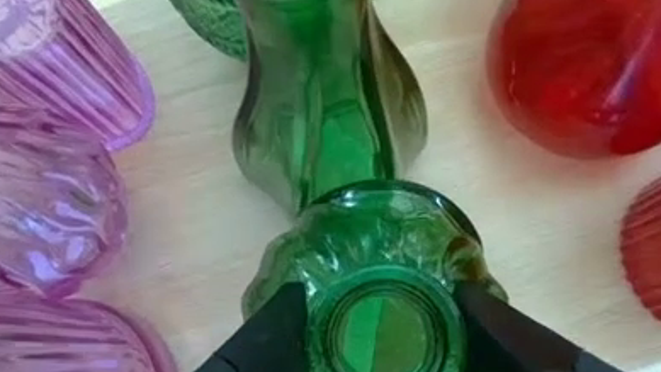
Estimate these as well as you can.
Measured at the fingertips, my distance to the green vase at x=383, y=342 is 0.015 metres.
